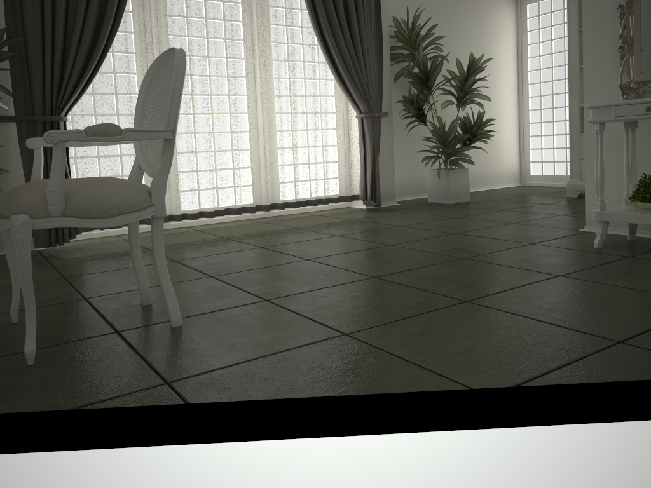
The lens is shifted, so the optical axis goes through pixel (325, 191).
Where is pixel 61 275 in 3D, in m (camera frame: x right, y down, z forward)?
(-1.47, 0.47, 3.13)

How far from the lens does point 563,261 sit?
2852mm

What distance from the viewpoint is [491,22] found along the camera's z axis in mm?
7126

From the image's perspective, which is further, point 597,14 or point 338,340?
point 597,14

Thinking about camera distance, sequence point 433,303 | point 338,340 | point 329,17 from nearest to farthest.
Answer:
point 338,340, point 433,303, point 329,17

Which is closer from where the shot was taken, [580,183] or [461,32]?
[580,183]

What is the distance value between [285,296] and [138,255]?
0.64m

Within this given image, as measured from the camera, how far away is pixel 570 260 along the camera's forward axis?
2874 millimetres

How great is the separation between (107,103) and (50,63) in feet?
1.76

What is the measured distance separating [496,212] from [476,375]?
3575 millimetres

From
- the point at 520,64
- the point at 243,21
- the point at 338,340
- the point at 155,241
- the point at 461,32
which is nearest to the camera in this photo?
the point at 338,340

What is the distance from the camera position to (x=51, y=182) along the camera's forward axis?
5.85ft

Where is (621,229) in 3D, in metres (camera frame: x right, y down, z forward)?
(1.87, 0.24, 3.54)

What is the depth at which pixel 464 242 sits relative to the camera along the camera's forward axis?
3.53 meters

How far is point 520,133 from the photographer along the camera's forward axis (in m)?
7.48

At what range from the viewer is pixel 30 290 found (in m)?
1.76

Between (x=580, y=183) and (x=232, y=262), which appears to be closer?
(x=232, y=262)

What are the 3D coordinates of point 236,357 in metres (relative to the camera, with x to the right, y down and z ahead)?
(-0.28, 0.52, 1.74)

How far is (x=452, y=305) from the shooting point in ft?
7.16

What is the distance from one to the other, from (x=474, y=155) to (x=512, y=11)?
2.00 m

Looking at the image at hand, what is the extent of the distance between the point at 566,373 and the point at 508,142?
246 inches

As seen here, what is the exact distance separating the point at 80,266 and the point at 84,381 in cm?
192

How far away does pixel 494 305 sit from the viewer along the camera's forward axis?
215 cm
